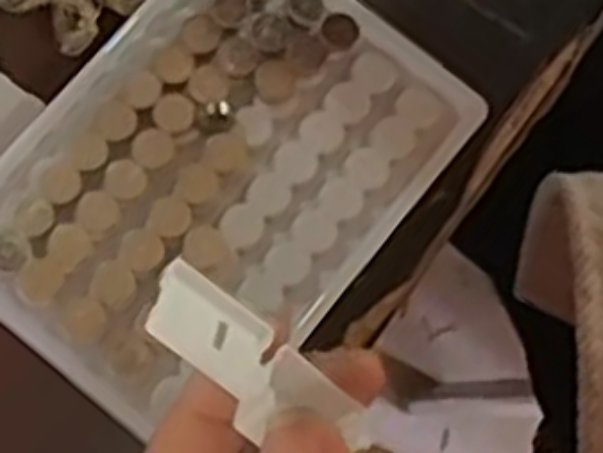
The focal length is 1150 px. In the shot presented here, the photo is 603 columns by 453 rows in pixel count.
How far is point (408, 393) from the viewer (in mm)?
1043

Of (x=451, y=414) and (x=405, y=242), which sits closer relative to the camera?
(x=405, y=242)

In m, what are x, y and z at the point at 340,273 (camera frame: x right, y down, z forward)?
(0.010, 0.013, 0.316)

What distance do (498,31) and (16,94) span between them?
5.54 inches

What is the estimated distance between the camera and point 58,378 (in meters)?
0.30

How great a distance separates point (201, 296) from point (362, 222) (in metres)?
0.09

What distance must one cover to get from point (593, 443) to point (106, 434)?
18.2 cm

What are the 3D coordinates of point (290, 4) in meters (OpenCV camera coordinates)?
(-0.003, -0.062, 0.320)

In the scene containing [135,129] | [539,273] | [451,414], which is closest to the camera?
[135,129]

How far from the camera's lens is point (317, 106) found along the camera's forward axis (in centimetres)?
32.4

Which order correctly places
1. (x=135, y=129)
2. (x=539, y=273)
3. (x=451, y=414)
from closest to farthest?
(x=135, y=129) → (x=539, y=273) → (x=451, y=414)

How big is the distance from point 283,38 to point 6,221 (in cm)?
9.1

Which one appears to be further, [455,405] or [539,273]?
[455,405]

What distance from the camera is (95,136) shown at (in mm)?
308

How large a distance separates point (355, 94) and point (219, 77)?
0.04 m

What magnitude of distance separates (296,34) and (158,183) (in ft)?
0.19

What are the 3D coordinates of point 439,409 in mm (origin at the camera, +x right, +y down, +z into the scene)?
(120, 160, 1037)

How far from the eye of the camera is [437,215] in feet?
1.08

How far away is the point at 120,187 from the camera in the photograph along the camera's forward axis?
0.31m

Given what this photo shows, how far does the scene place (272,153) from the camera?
1.046ft

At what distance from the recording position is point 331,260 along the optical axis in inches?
12.40

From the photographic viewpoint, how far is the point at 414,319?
1053mm
